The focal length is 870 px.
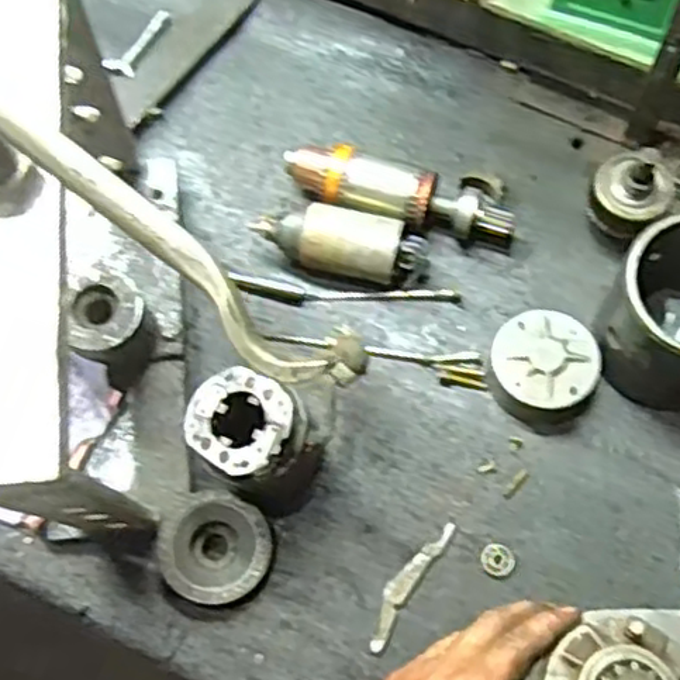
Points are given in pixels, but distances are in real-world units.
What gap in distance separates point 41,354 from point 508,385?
0.356m

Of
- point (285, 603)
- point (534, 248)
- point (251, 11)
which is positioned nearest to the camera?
point (285, 603)

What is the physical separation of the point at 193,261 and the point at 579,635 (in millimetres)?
339

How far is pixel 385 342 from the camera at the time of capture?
702mm

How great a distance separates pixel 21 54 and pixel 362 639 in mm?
436

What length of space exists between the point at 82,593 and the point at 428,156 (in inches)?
18.03

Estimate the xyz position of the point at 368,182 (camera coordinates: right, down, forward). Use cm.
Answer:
(2.3, -12.8, 70.6)

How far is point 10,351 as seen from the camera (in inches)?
15.67

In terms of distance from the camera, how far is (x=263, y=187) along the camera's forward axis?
2.515ft

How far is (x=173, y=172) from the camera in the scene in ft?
2.387

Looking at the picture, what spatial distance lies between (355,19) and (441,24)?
9.9 cm

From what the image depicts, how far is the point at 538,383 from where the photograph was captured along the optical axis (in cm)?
63.4

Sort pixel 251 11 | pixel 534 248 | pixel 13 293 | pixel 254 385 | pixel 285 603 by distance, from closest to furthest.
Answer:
pixel 13 293 → pixel 254 385 → pixel 285 603 → pixel 534 248 → pixel 251 11

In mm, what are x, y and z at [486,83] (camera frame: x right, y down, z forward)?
(132, -231, 784)

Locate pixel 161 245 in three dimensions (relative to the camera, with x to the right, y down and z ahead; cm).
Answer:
(-6.8, -3.6, 33.4)

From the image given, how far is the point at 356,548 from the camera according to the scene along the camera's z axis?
0.649m

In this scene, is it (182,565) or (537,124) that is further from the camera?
(537,124)

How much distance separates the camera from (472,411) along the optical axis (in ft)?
2.218

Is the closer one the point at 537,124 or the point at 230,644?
the point at 230,644

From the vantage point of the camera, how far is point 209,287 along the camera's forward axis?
1.079 ft

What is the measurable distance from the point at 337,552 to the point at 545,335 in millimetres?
227

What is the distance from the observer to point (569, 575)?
621mm

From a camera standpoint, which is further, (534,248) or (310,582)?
(534,248)
